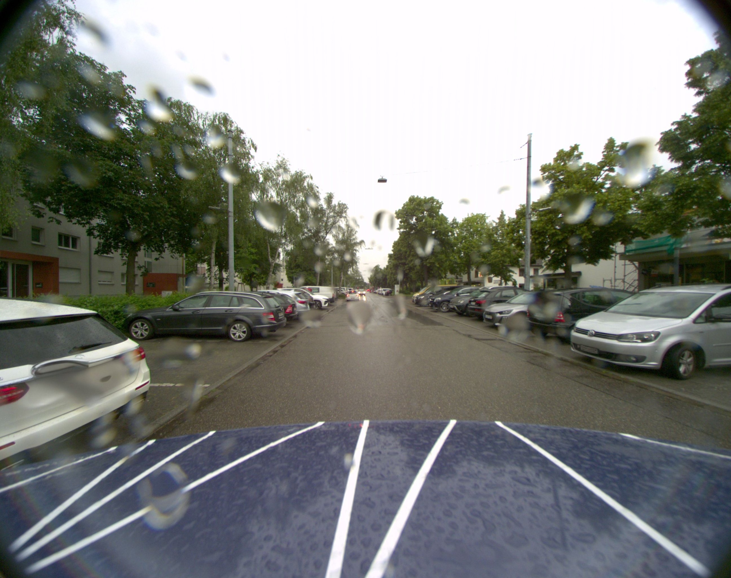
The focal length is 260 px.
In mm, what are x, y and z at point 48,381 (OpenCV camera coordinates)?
(-2578, 726, 2081)

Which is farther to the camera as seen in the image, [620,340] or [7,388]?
[620,340]

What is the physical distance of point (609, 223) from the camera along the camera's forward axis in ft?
49.4

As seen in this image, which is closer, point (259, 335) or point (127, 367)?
point (127, 367)

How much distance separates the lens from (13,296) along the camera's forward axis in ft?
46.5

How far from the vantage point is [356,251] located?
39330 millimetres

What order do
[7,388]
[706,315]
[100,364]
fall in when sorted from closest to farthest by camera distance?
[7,388], [100,364], [706,315]

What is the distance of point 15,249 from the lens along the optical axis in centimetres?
1657

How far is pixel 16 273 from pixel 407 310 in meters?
23.8

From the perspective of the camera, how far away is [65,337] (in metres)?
2.46

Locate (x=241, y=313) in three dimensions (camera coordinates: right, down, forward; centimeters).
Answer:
(-370, 62, 756)

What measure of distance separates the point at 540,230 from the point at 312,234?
30.9 m

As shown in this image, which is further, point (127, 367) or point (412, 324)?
point (412, 324)

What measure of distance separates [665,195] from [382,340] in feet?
40.1

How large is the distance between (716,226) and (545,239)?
6.58 m

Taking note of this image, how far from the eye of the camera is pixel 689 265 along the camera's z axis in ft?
54.1

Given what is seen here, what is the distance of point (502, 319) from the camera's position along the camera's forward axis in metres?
9.64

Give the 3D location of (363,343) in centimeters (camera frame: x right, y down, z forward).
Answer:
(-9, 160, 796)

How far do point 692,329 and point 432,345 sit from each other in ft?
16.5

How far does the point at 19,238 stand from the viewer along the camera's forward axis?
1682cm

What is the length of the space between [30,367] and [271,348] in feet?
17.7

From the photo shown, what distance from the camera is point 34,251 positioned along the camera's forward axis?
58.2 ft

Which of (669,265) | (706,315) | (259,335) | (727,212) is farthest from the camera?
(669,265)
